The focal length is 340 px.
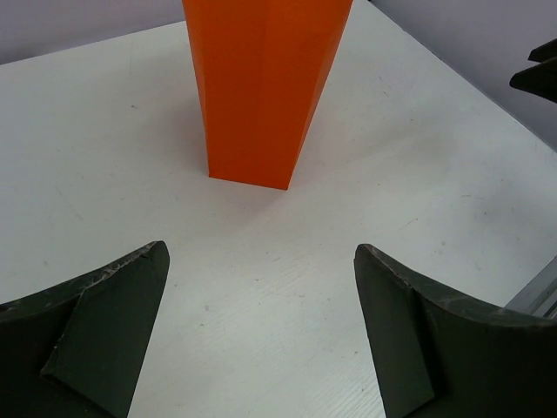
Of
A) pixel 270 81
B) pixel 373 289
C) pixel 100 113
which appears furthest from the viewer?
pixel 100 113

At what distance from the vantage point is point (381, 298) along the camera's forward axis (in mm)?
112

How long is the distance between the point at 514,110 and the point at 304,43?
1.943 feet

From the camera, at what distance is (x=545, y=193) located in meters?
0.546

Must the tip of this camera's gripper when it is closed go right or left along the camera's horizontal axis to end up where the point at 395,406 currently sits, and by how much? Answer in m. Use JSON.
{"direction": "right", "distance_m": 0.042}

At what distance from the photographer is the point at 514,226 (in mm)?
504

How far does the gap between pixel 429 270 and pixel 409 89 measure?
360 millimetres

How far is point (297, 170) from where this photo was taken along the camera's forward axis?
50.2 centimetres

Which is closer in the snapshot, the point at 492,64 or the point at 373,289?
the point at 373,289

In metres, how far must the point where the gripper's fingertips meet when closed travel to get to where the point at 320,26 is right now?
0.216

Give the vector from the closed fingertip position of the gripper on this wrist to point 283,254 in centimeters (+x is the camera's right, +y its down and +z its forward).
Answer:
(2.0, 3.7, 28.4)

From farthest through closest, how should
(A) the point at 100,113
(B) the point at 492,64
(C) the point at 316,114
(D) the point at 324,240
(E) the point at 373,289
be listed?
(B) the point at 492,64, (C) the point at 316,114, (A) the point at 100,113, (D) the point at 324,240, (E) the point at 373,289

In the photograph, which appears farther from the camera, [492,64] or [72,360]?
[492,64]

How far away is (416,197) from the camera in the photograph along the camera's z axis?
50.8 centimetres

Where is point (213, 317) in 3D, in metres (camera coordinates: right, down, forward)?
(-0.065, 0.118, 0.384)

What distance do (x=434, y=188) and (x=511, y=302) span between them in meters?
0.185

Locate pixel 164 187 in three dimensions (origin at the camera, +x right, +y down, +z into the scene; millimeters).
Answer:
(-143, -33, 457)

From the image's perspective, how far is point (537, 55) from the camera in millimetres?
412

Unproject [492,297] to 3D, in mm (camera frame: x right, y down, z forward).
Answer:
(288, 111, 442)

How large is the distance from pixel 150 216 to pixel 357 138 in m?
0.339

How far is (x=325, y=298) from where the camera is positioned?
0.412 m

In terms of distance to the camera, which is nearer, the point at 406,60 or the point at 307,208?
the point at 307,208

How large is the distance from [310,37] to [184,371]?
0.343 meters

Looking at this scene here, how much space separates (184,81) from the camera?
0.561m

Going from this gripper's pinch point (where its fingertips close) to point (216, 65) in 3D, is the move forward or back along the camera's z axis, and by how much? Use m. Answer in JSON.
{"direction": "forward", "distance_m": 0.174}

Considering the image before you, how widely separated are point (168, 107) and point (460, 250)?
47.8cm

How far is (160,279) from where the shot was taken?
0.142 meters
